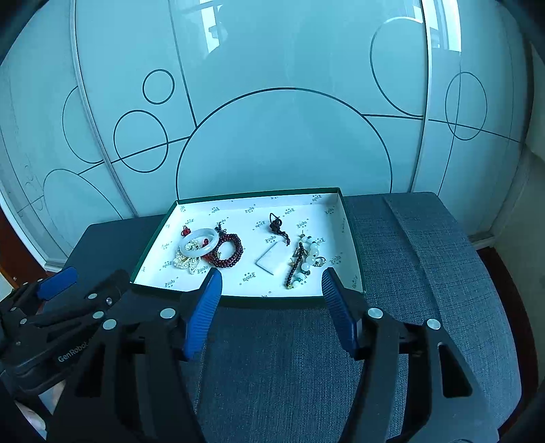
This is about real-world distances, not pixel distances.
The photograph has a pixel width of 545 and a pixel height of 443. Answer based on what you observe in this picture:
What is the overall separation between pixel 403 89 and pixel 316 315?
419 millimetres

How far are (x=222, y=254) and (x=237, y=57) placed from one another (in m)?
0.334

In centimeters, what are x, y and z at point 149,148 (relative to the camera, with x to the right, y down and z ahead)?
(-26.4, -15.5, 37.4)

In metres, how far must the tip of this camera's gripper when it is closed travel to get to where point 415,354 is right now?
0.094

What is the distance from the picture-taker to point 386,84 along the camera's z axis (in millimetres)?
283

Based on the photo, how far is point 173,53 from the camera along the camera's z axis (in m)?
0.251

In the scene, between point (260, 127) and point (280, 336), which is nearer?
point (280, 336)

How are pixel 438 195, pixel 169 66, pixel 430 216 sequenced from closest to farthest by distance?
pixel 169 66, pixel 430 216, pixel 438 195

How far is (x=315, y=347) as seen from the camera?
0.668 ft

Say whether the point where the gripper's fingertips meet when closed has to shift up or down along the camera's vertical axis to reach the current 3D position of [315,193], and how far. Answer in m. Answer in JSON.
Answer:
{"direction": "up", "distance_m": 0.086}

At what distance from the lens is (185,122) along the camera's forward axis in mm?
344

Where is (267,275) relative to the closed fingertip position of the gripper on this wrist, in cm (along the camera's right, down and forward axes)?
(-0.8, 4.0, 16.0)

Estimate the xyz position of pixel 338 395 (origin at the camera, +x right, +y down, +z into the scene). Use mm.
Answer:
(69, 183, 155)

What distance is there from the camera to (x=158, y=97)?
304mm

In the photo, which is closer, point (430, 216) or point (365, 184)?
point (430, 216)

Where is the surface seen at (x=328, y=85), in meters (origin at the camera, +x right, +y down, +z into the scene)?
(0.096, -0.233, 0.299)

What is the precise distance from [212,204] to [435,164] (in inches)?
21.45

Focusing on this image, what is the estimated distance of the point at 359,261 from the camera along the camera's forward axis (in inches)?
9.76

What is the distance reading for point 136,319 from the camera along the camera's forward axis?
0.810ft

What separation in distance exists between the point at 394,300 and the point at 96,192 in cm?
72.7

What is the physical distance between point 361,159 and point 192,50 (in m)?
0.386

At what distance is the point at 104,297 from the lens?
0.092 meters

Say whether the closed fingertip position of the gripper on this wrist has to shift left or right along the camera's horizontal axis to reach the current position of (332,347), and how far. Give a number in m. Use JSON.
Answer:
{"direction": "right", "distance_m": 0.068}

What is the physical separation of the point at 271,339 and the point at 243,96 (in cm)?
37.2

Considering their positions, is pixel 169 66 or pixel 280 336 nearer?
pixel 280 336

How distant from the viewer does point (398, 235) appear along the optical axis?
306mm

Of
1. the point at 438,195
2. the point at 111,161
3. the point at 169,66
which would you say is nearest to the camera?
the point at 169,66
